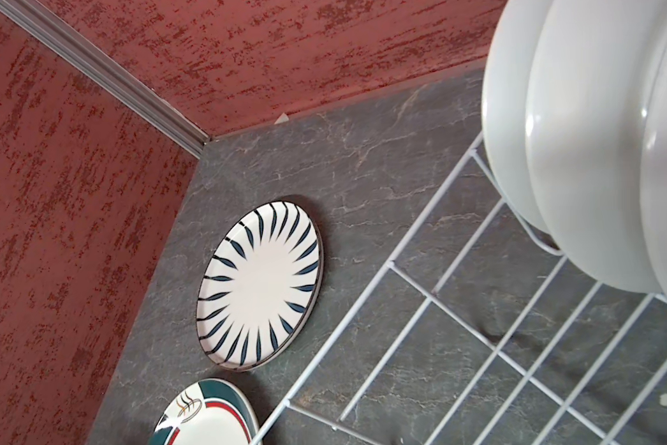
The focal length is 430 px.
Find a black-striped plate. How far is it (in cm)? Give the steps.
Location: (259, 289)
Opposite edges: (220, 366), (299, 207)
Apparent span = √((299 - 220)² + (366 - 207)²) = 178 px
True span ≈ 20.0 cm
Distance from the camera = focal length · true span / apparent span = 430 · 20.0 / 178 = 48.3 cm
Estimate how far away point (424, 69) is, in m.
0.502
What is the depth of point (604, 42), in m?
0.185
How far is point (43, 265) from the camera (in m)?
0.664
